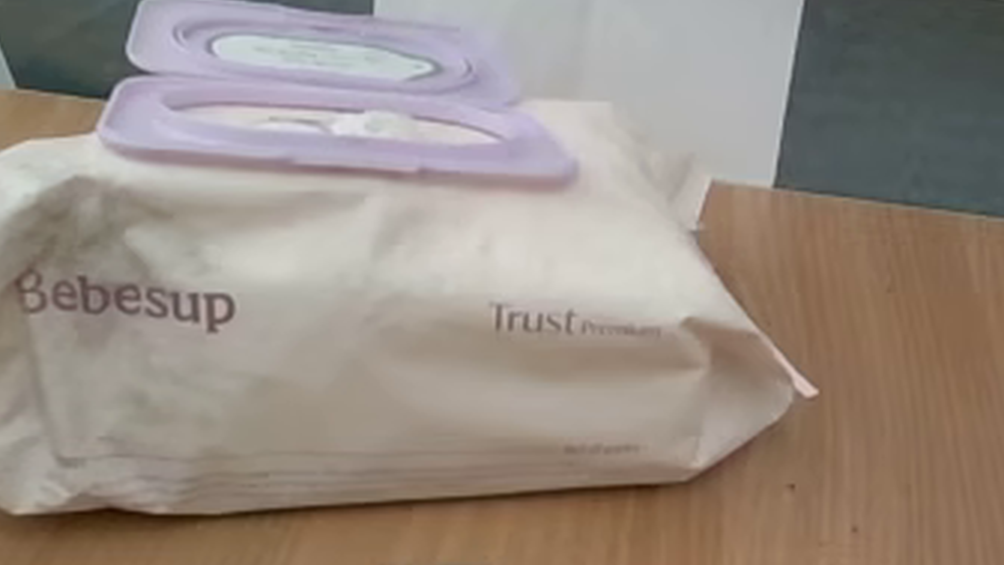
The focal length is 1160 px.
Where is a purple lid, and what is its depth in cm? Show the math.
Location: (192, 37)
Endpoints: (133, 30), (499, 66)
Size in the image = sqrt((499 - 133)**2 + (66 - 30)**2) = 368 px
Real size ~ 10.5 cm
Depth = focal length * real size / size in the image = 1160 * 10.5 / 368 = 33.1 cm
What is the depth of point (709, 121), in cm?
43.7
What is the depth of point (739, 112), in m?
0.434
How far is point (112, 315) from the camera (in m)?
0.253
